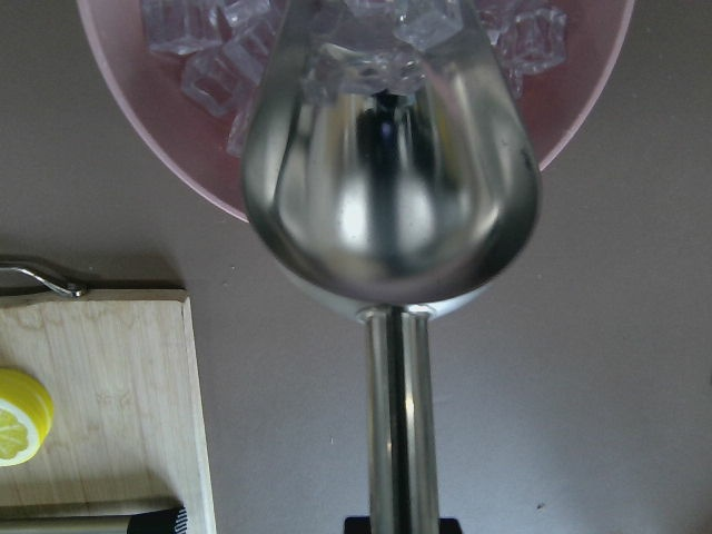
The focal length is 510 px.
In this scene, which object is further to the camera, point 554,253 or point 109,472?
point 109,472

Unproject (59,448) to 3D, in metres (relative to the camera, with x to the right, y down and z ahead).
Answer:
(-0.204, 0.126, 0.351)

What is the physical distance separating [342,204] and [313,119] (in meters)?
0.021

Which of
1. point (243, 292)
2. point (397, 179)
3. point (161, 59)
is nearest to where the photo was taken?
point (397, 179)

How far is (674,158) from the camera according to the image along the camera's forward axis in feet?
1.043

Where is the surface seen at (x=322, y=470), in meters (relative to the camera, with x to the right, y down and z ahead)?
(-0.027, 0.159, 0.399)

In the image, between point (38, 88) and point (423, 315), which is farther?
point (38, 88)

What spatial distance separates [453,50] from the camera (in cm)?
11.9

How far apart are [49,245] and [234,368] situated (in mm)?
138

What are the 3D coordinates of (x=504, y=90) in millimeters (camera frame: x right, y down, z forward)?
(36, -42, 125)

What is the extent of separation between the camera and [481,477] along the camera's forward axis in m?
0.416

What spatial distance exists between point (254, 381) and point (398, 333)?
0.274 metres

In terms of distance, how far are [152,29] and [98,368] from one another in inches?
8.58

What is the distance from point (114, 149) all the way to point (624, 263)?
328mm

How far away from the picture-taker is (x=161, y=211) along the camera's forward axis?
30.7 centimetres

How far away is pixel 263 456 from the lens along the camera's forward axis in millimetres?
388

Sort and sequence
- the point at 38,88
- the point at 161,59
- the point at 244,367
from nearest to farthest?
the point at 161,59
the point at 38,88
the point at 244,367

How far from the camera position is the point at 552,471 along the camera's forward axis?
41.9 centimetres

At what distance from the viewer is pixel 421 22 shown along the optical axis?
119 millimetres

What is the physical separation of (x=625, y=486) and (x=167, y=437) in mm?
372

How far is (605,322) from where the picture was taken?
1.192 feet

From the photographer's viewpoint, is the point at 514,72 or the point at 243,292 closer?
the point at 514,72

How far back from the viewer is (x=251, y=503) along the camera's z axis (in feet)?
1.335
